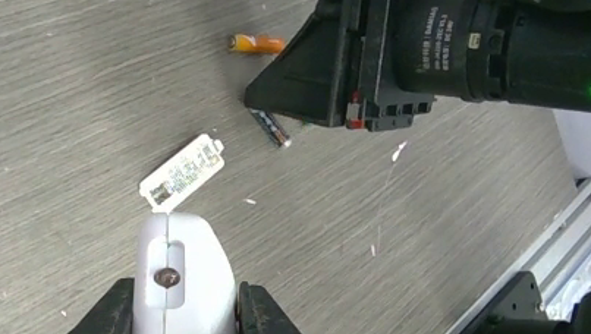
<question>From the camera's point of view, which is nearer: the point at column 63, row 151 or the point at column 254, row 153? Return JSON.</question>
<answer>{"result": "point at column 63, row 151"}</answer>
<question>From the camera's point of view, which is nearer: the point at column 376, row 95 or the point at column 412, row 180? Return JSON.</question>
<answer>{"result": "point at column 376, row 95"}</answer>
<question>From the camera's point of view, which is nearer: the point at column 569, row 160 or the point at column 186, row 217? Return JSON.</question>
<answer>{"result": "point at column 186, row 217"}</answer>
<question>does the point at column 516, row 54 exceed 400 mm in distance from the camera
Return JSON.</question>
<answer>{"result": false}</answer>
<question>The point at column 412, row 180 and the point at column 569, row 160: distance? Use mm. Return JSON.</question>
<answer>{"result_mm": 317}</answer>
